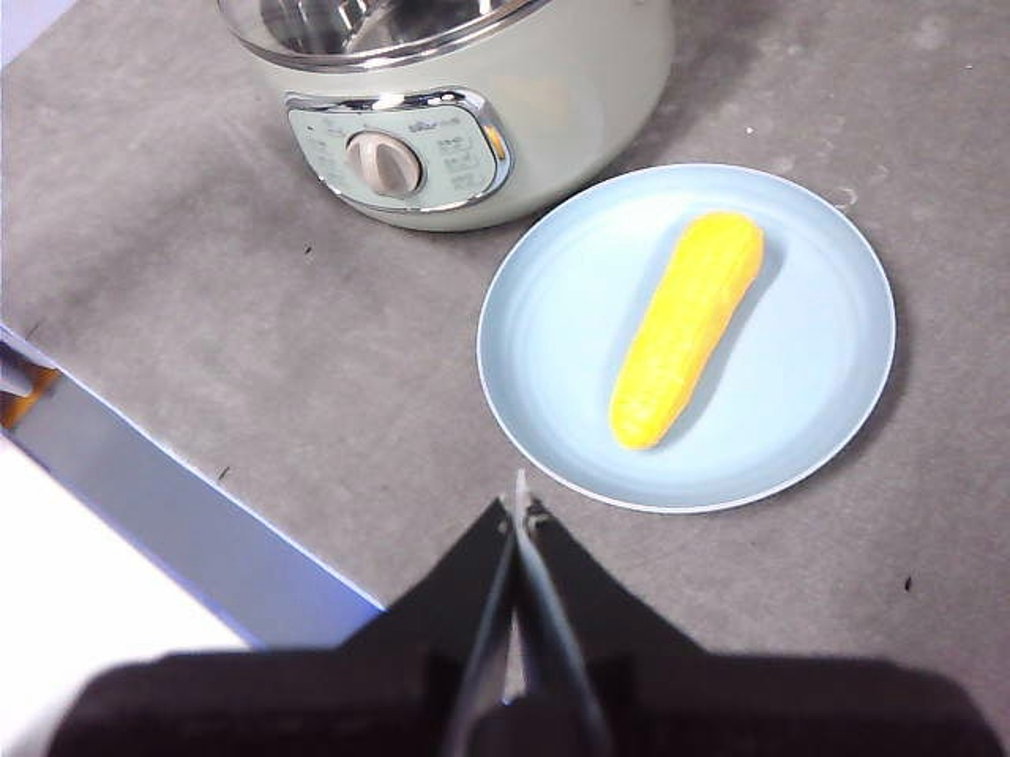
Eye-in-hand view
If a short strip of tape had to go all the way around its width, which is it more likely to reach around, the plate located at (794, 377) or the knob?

the knob

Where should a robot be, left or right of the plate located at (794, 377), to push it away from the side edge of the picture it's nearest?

right

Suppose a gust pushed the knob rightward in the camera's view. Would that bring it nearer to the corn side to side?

yes

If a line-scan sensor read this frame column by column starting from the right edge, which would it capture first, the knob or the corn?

the corn

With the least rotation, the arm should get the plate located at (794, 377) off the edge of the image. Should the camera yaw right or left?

left

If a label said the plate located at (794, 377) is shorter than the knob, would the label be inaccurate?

yes

